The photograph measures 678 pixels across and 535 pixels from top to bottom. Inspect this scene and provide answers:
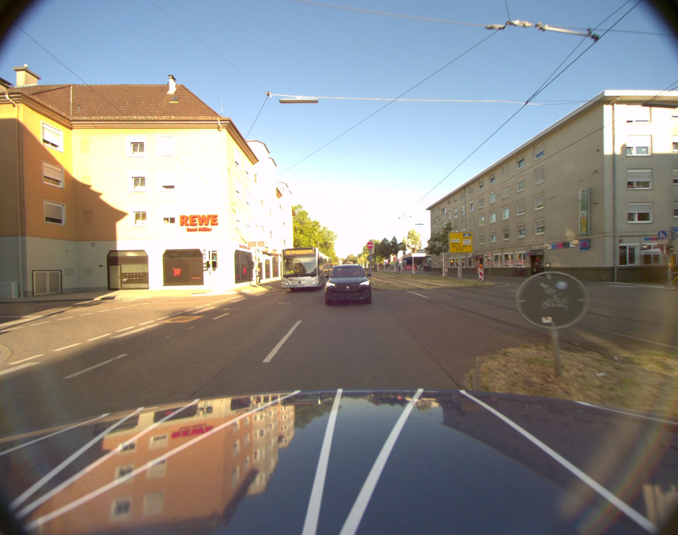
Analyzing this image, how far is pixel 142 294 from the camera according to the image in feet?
55.1

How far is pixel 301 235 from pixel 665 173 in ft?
215

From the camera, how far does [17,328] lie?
25.5 ft

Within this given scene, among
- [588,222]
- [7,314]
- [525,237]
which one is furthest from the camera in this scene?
[525,237]

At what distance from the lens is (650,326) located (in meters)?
5.69

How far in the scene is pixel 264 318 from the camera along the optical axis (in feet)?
26.5

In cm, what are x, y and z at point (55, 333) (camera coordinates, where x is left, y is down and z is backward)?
(837, 186, -700)

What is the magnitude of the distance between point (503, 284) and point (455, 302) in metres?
13.0

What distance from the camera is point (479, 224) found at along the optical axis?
36.0m

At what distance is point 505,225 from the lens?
30.6m

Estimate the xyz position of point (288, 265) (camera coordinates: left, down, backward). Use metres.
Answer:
(3.74, -0.36, -17.29)

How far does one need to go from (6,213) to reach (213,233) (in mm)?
12508

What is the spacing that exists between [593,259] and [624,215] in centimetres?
393

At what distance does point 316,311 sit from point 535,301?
23.3ft

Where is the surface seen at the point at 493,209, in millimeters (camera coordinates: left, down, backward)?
(-21077, -8320, -32741)

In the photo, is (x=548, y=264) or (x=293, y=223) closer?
(x=548, y=264)

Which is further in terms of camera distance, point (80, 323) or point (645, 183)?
point (645, 183)

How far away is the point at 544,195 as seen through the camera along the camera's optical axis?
81.2 ft

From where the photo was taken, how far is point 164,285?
19.0 metres

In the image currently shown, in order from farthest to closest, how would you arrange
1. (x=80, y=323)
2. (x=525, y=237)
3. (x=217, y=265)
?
(x=525, y=237) → (x=217, y=265) → (x=80, y=323)

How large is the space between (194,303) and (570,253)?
101 feet

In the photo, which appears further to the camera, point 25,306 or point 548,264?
point 548,264

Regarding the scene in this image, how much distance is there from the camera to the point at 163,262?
1901 centimetres
